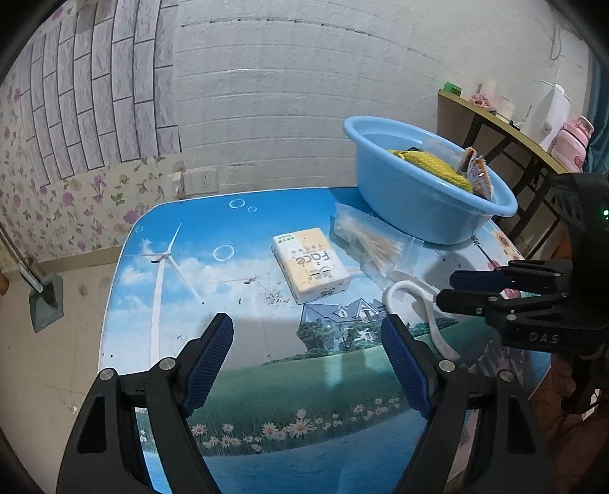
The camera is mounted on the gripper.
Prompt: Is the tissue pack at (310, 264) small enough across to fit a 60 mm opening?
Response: yes

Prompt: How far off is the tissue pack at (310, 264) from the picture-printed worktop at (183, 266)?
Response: approx. 120 mm

